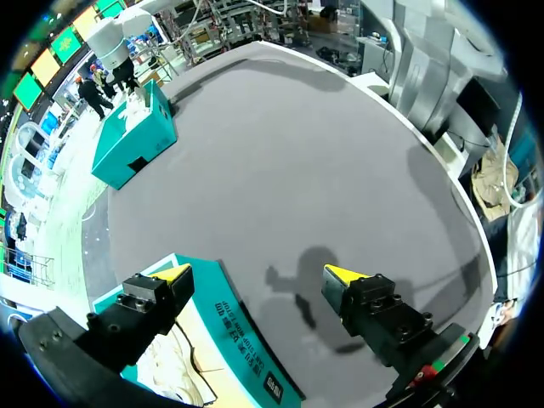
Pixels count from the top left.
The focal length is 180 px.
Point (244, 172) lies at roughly 401 millimeters from the camera.
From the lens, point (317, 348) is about 243 millimeters away.
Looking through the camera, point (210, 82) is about 614 millimeters away.
